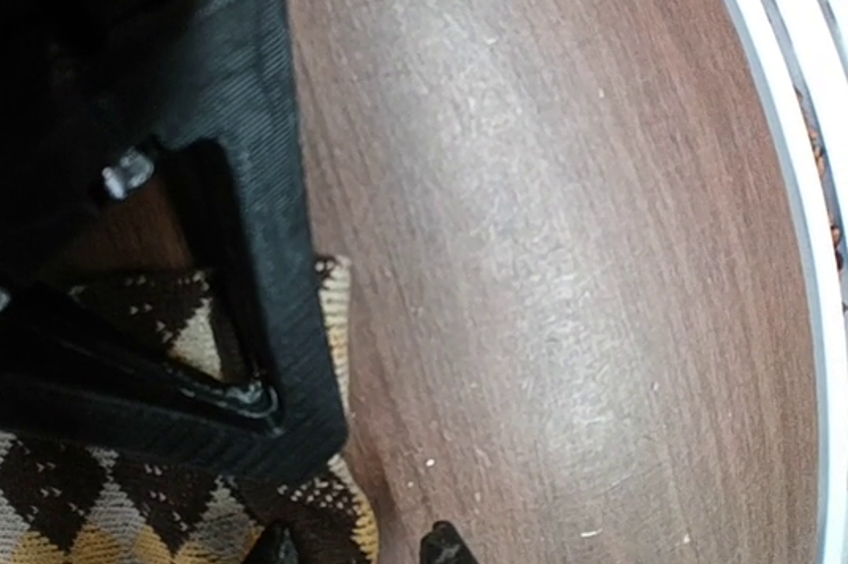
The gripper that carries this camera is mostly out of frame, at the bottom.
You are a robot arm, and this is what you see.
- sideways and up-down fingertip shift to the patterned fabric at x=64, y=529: left by 6.5 cm and down by 0.6 cm
